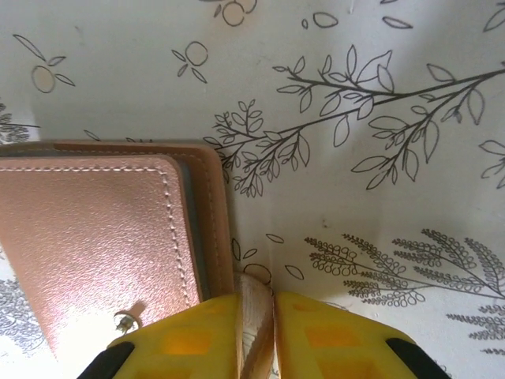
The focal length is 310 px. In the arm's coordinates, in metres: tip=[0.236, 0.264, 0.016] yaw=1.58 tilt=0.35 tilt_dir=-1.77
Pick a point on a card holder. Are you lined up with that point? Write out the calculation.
Card holder: pixel (113, 228)
Spot straight below the gripper: (258, 306)
Gap right in the picture ≈ -0.035 m
Gap up in the picture ≈ 0.029 m
Picture right, in the arm's axes = (cos(yaw), sin(yaw)) = (cos(1.58), sin(1.58)) = (-0.009, 1.000)
Picture up, in the arm's axes = (-sin(yaw), cos(yaw)) = (-1.000, -0.009)
Move = gap right × picture right + gap up × picture up = -0.035 × (-0.009, 1.000) + 0.029 × (-1.000, -0.009) = (-0.029, -0.035) m
Goal = tip + move = (0.236, 0.264) + (-0.029, -0.035) = (0.207, 0.229) m
Length of the move = √((-0.029)² + (-0.035)²) = 0.045 m
Lined up (within 0.02 m)? 0.045 ≥ 0.02, so no
